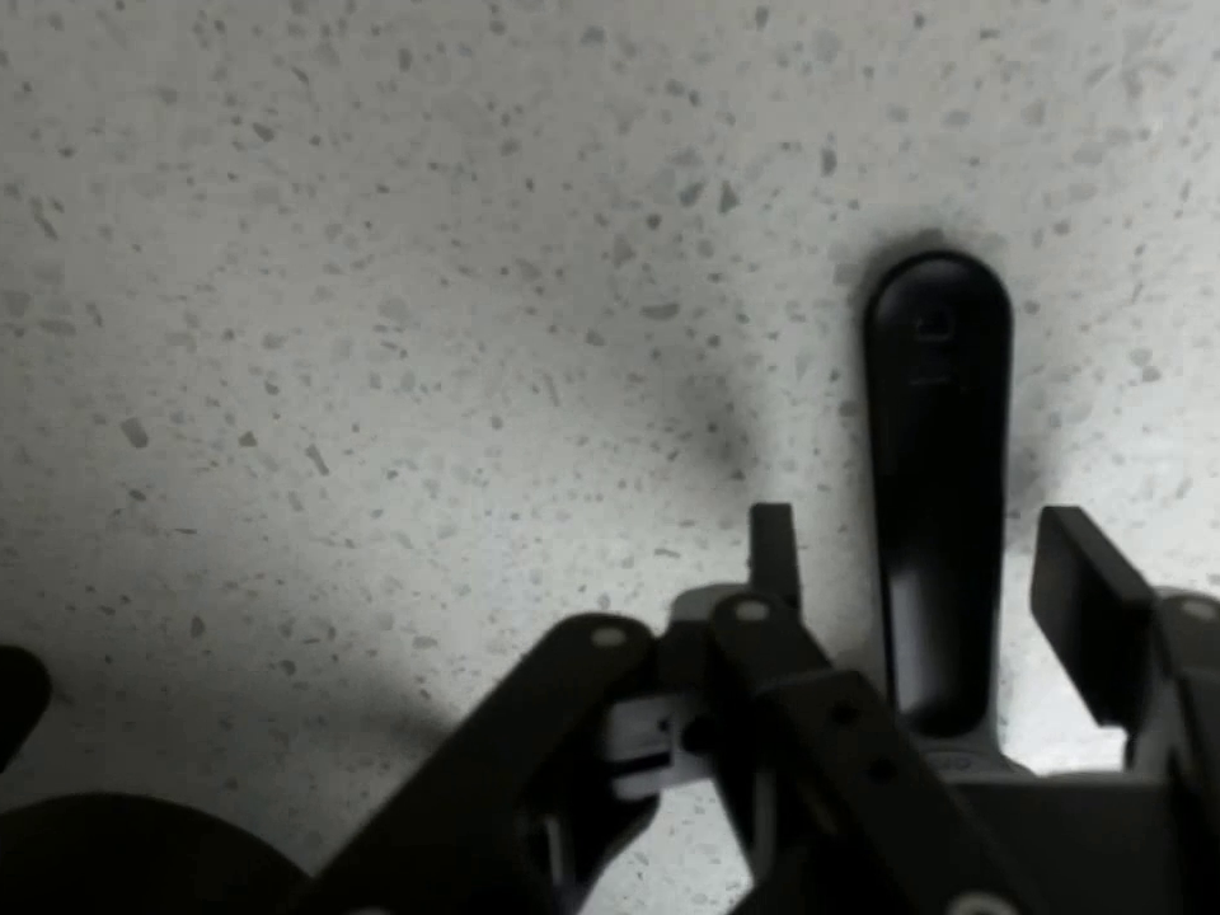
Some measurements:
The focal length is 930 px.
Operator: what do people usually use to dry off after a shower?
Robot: A towel
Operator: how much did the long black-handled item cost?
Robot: I can't tell its price from the photo.
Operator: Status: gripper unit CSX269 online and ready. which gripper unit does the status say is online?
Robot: The status says unit CSX269 is online.
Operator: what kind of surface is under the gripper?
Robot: Pale speckled surface
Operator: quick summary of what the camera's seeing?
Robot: A dark two-jaw gripper is positioned around a long black handle with a rounded end, over a pale speckled surface, with dark shapes at the lower left.
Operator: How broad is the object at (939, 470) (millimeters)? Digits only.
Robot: 22
